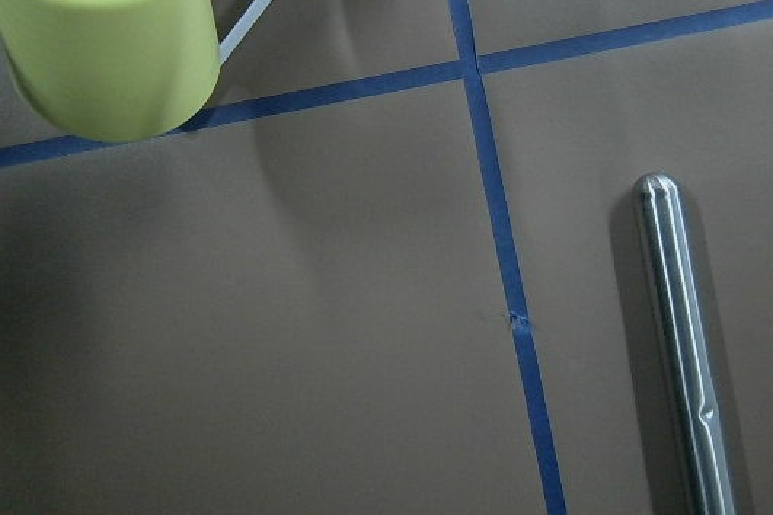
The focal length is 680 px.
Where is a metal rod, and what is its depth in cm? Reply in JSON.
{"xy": [661, 216], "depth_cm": 33.2}
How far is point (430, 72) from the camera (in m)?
0.347
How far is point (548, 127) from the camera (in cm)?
34.7
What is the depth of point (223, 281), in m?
0.345
